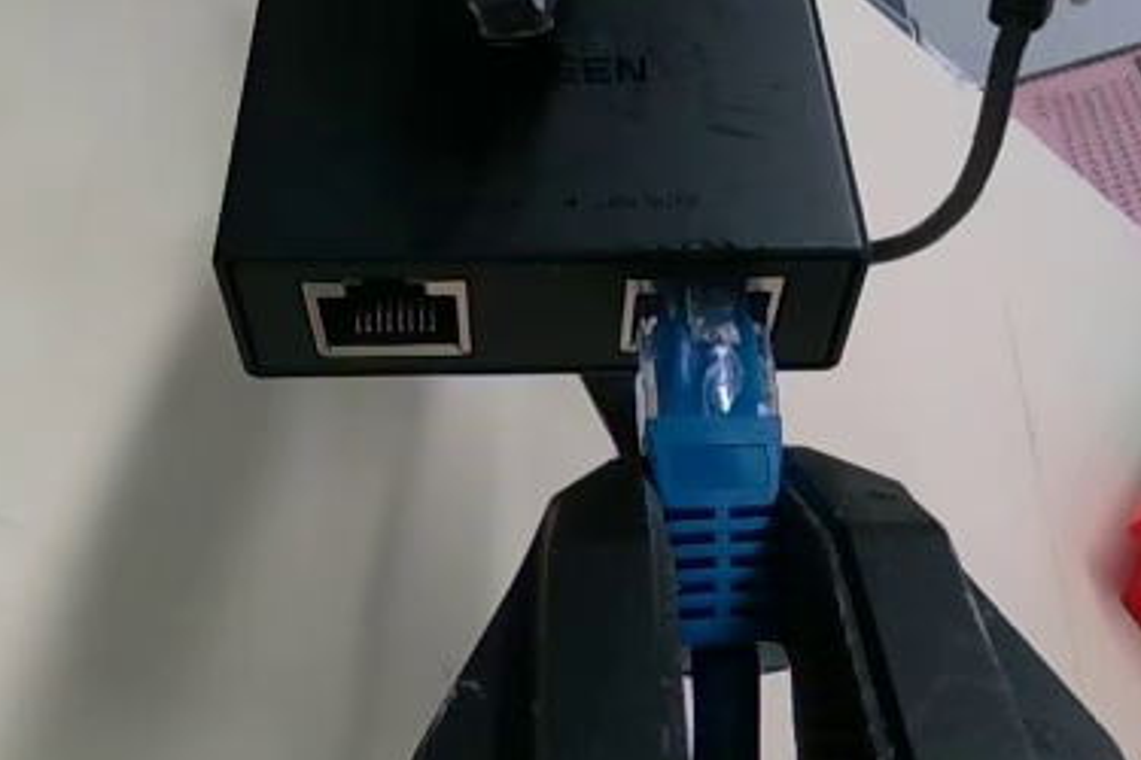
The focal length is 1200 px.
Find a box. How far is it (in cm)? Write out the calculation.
Position in the image: (549, 110)
Edges: (232, 150), (847, 150)
Span in pixels = 847 − 232 = 615 px
Physical span ≈ 5.9 cm
Depth = focal length × physical span / span in pixels = 1200 × 5.9 / 615 = 11.5 cm
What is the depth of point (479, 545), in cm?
26.0
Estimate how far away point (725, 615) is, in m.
0.090
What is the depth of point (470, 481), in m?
0.268
